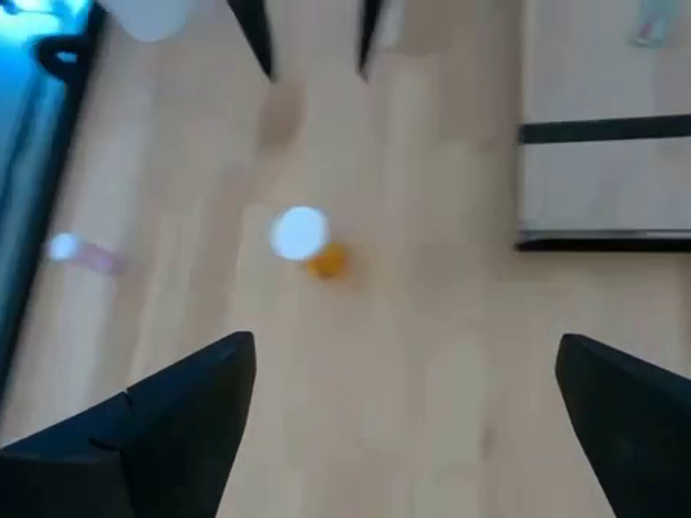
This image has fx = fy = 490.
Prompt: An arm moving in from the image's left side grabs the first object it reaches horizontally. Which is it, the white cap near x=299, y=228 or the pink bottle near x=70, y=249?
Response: the pink bottle

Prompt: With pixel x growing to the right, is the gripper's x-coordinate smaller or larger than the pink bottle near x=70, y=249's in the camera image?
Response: larger

